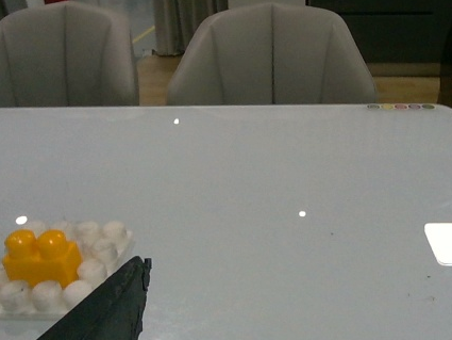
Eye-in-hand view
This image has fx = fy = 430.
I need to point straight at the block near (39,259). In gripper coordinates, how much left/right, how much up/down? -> In the tool frame, pointing the fingers straight at the block near (39,259) calls for a shift of 23.7 cm left and 21.8 cm down.
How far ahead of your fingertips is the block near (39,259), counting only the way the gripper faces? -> Only counting the approach direction, the block near (39,259) is forward of the fingertip plane by 23.7 cm.
